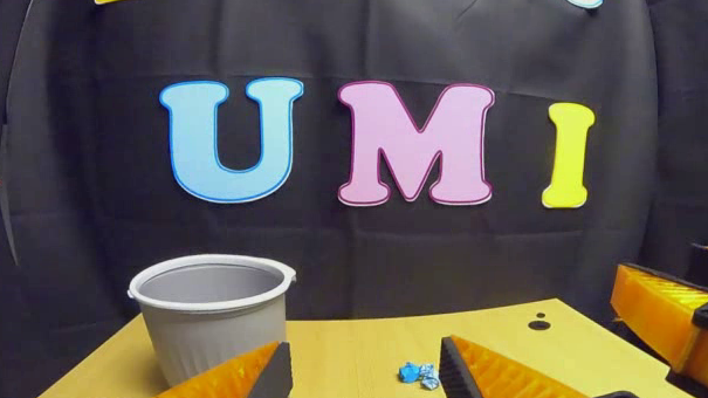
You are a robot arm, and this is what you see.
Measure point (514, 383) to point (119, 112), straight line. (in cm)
95.3 cm.
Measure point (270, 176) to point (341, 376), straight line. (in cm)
47.2 cm.
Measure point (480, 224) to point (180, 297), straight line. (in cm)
63.5 cm.
